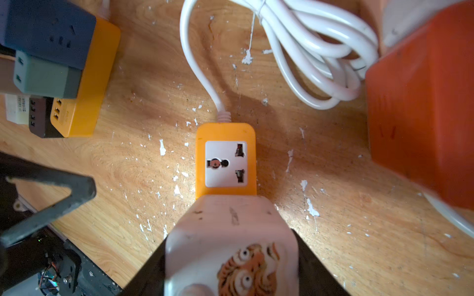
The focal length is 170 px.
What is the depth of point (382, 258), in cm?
13.5
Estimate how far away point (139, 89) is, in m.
0.216
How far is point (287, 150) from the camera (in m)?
0.156
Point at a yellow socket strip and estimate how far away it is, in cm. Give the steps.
Position in the image: (74, 113)
Edge pixels: (67, 137), (103, 19)
Size in pixels = √((103 - 67)² + (137 - 19)²) = 123 px
True size ≈ 15.4 cm
Distance from the camera = focal length · true size / size in pixels = 170 · 15.4 / 123 = 21.3 cm
